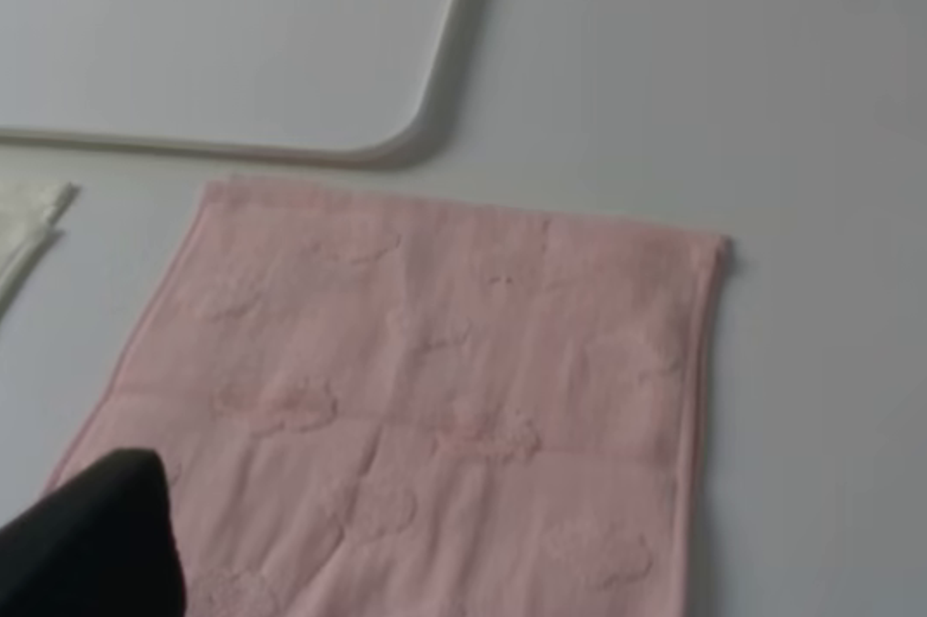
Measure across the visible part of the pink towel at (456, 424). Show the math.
Real size: about 23.5 cm
Edge pixels: (110, 386), (696, 451)
Size in the image = sqrt((696 - 110)^2 + (451 - 386)^2) = 590 px
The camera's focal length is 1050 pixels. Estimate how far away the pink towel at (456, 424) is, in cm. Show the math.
Distance from the camera = focal length * real size / size in the image = 1050 * 23.5 / 590 = 41.8 cm
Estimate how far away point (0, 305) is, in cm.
45.5
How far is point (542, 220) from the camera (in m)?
0.48
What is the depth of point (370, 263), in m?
0.46
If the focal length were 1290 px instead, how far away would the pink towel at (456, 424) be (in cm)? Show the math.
Distance from the camera = focal length * real size / size in the image = 1290 * 23.5 / 590 = 51.4 cm
